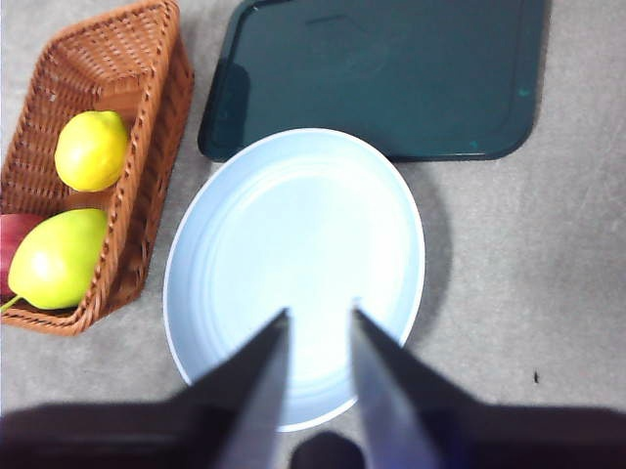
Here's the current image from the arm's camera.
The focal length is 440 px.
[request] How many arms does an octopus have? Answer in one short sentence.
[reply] An octopus has eight arms.
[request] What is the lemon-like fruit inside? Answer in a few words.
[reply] A brown basket
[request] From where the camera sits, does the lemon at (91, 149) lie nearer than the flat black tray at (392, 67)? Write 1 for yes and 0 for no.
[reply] 0
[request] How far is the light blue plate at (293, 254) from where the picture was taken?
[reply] 32 cm
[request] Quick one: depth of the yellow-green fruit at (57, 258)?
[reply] 32 cm
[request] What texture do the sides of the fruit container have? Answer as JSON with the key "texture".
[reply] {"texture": "woven"}
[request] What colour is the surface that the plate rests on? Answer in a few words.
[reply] Grey
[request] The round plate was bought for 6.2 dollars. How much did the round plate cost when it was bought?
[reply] The round plate cost 6.2 dollars.
